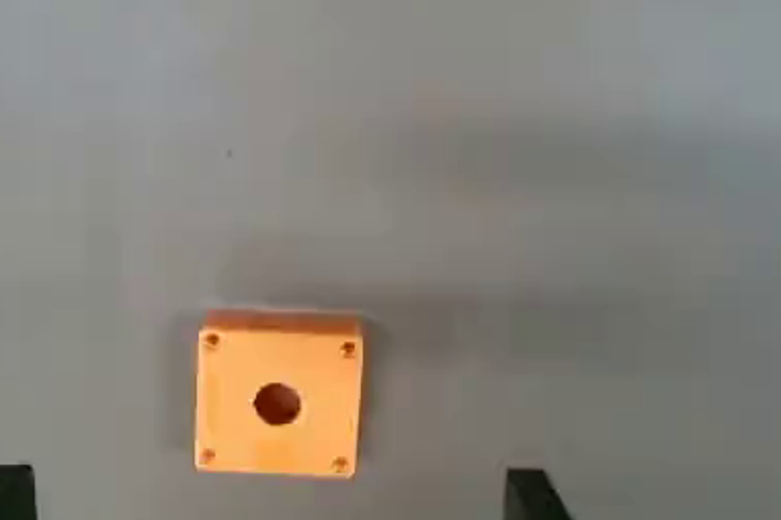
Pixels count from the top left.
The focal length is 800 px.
[request] 20cm wide hole, the square orange plastic button box pass or not
Return a boolean.
[reply] true
[request] Tell me the distance from the viewpoint to the square orange plastic button box. In cm, please. No need to be exact.
[reply] Approximately 37cm.
